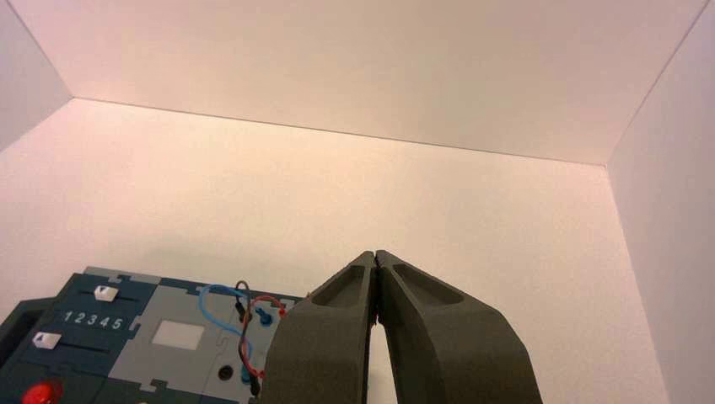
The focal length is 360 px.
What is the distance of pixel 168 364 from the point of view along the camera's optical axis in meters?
0.355

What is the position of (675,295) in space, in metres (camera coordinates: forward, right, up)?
(0.419, 0.377, -0.113)

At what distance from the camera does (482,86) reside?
22.88 inches

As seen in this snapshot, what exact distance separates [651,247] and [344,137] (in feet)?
1.677

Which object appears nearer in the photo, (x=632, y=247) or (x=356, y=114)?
(x=632, y=247)

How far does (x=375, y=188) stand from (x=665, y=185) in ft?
1.316

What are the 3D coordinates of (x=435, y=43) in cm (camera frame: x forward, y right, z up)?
(54.9, 12.2, 24.1)

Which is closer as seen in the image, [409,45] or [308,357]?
[308,357]

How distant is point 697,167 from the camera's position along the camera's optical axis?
1.373 feet

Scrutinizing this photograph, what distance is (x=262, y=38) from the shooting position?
607 millimetres

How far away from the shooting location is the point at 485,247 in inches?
20.91

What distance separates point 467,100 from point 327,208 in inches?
11.72

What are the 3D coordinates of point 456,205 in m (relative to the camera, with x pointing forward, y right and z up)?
(0.584, 0.163, -0.009)

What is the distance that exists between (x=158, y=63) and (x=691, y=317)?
908 millimetres

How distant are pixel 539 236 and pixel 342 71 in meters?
0.417

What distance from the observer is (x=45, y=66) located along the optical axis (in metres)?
0.754

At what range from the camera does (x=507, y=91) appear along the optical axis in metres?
0.578

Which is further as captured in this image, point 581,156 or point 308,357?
point 581,156

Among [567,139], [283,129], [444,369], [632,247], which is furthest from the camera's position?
[283,129]

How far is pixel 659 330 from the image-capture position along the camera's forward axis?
17.06 inches

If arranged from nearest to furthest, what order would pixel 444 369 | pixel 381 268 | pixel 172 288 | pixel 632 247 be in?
pixel 444 369
pixel 381 268
pixel 172 288
pixel 632 247

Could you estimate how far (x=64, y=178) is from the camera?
25.72 inches

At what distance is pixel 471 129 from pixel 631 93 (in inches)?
9.27
